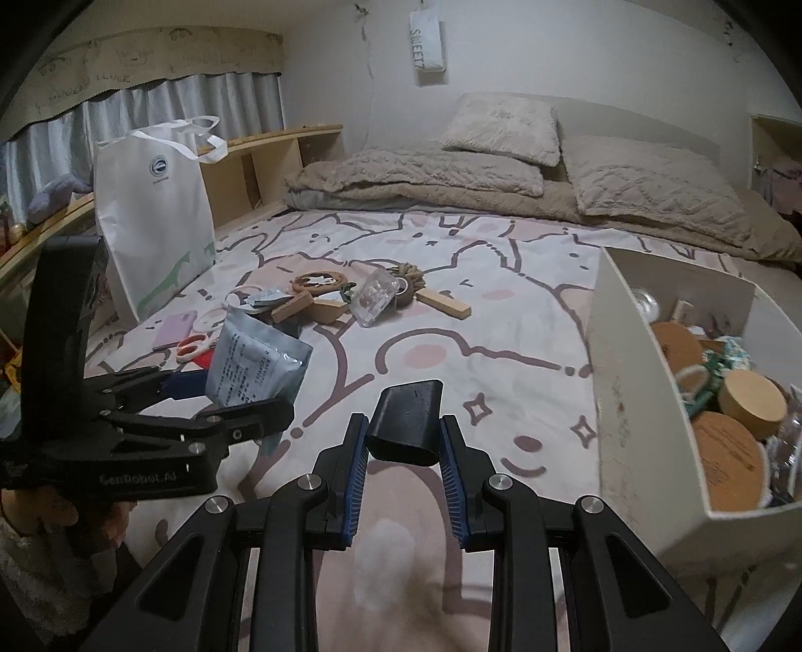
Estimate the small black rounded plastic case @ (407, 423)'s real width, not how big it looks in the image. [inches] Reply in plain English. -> The physical width of the small black rounded plastic case @ (407, 423) comes out to 1.0 inches.
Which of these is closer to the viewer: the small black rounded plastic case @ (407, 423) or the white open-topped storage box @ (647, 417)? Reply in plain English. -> In the depth comparison of the small black rounded plastic case @ (407, 423) and the white open-topped storage box @ (647, 417), the closer one is the small black rounded plastic case.
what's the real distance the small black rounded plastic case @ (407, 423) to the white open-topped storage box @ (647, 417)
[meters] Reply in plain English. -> distance from the small black rounded plastic case @ (407, 423) to the white open-topped storage box @ (647, 417) is roughly 0.140 meters
